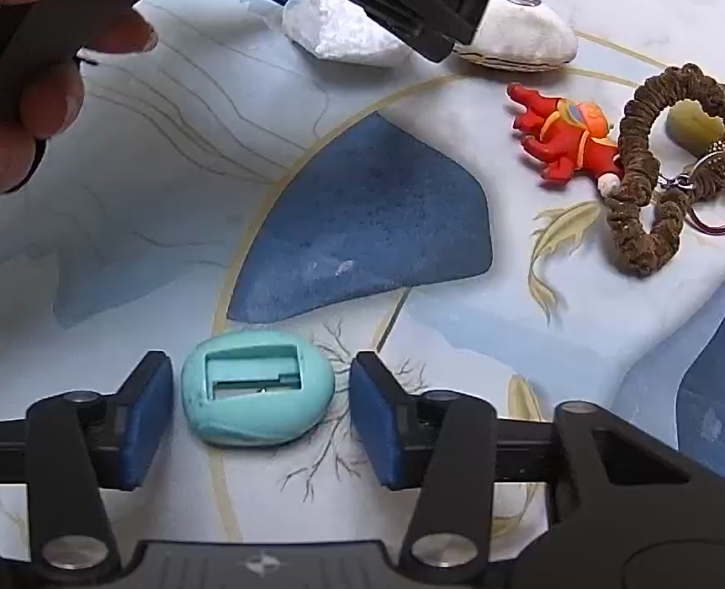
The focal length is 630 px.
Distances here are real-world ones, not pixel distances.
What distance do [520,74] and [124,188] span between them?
0.159 m

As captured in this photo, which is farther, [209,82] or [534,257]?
[209,82]

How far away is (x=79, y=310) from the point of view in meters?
0.181

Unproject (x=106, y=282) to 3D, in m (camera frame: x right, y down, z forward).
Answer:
(-0.080, -0.003, 0.186)

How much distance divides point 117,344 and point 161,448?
0.116 feet

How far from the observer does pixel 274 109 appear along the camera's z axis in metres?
0.221

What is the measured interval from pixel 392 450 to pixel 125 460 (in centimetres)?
4.3

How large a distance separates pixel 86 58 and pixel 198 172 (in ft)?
0.272

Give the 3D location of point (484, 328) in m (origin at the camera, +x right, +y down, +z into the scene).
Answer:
(0.037, 0.011, 0.188)

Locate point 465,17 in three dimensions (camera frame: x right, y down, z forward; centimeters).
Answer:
(2.6, -6.4, 13.7)

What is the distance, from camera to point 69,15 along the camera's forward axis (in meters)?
0.113

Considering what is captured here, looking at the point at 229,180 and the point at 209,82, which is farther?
the point at 209,82

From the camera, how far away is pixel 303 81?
22.8cm

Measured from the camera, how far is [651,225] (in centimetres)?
20.7

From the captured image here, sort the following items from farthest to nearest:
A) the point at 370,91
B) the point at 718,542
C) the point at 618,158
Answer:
1. the point at 370,91
2. the point at 618,158
3. the point at 718,542

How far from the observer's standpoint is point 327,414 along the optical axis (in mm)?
173

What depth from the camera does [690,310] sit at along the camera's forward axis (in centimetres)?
19.5

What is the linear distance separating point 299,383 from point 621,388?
9.8 centimetres

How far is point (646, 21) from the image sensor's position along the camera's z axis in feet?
0.861

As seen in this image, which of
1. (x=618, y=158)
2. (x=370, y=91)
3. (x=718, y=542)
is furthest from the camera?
(x=370, y=91)

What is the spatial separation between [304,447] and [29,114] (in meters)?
0.111

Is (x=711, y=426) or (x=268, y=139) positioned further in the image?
(x=268, y=139)

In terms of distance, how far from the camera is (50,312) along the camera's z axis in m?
0.179
